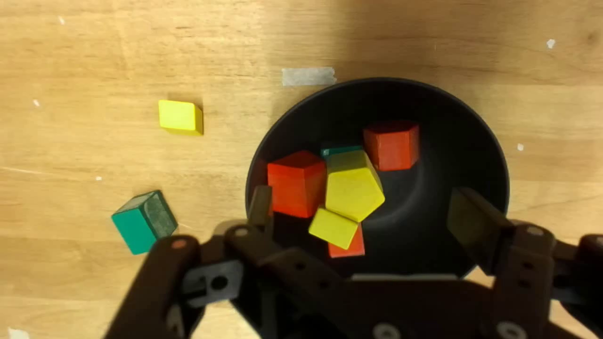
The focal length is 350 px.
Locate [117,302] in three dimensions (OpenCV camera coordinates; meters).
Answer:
(-0.195, 0.137, 0.363)

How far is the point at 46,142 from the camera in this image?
298 millimetres

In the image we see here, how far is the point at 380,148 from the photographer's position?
0.231m

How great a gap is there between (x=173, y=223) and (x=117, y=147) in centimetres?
8.2

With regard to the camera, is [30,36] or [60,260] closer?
[30,36]

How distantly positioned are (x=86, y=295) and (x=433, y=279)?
0.387m

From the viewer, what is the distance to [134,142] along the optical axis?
293 mm

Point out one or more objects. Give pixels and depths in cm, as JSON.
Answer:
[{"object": "small yellow block", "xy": [334, 228], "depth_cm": 22.4}, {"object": "yellow pentagonal block", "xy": [354, 193], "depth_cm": 22.0}, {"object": "grey tape strip", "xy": [308, 76], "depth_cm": 26.2}, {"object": "teal block", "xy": [342, 149], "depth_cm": 25.0}]

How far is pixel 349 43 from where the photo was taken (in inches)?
9.90

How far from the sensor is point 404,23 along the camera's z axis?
24.4 centimetres

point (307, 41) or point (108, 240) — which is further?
point (108, 240)

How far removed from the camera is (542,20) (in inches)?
9.32

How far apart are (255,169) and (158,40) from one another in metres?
0.128

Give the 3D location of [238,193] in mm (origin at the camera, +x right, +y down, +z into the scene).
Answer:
(-57, 19, 305)

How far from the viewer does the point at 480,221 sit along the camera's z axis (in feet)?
0.445

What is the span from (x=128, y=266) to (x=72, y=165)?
11.2 cm

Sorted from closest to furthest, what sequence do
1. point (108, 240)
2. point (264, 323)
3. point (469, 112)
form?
point (264, 323) < point (469, 112) < point (108, 240)

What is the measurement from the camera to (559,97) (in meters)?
0.255
